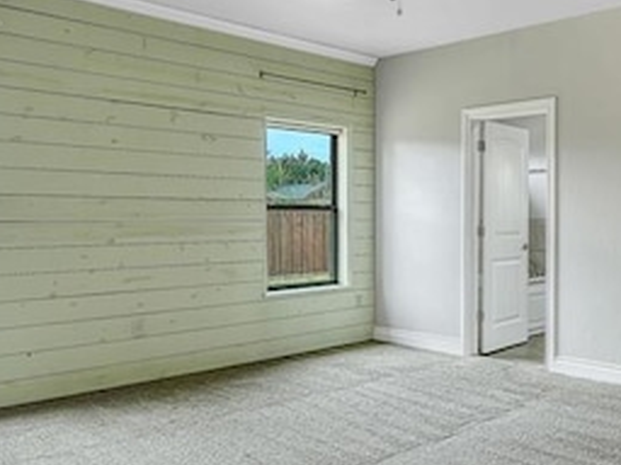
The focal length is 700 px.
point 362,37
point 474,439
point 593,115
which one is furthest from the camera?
point 362,37

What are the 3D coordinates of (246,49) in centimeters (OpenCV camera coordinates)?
(-45, -146, 578)

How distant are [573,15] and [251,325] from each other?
11.4ft

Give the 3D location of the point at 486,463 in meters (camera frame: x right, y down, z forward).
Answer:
(0.89, 1.16, 3.38)

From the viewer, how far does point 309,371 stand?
5.46 meters

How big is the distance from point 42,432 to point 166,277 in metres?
1.44

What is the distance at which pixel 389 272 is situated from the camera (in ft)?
21.3

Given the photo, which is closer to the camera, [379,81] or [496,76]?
[496,76]

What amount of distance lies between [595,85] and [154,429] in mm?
3681

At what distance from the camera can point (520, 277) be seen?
6.26 meters

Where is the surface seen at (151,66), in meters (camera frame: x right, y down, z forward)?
(-1.06, -1.18, 5.32)

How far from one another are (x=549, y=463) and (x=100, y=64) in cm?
386

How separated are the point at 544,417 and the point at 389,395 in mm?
1088

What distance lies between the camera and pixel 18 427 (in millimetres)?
4399

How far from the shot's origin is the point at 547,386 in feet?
15.5

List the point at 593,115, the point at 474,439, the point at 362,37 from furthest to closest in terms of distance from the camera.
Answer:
the point at 362,37
the point at 593,115
the point at 474,439

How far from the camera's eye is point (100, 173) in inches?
201

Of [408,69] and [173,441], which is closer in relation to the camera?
[173,441]

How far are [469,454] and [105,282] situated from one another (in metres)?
2.81

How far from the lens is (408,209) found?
631 cm

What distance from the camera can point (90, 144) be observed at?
5058 mm

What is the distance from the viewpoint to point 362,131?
257 inches

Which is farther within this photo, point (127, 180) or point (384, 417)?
point (127, 180)
